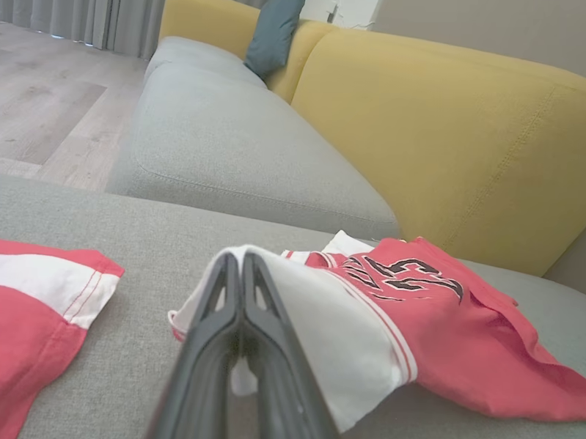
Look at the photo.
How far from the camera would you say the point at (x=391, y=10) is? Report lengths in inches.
65.6 inches
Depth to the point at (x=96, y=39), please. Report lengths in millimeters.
3019 millimeters
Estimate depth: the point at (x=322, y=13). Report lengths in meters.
2.374 meters
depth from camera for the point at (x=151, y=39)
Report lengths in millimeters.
3206 millimeters
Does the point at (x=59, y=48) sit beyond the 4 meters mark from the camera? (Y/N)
N
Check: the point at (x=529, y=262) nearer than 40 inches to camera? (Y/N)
Y
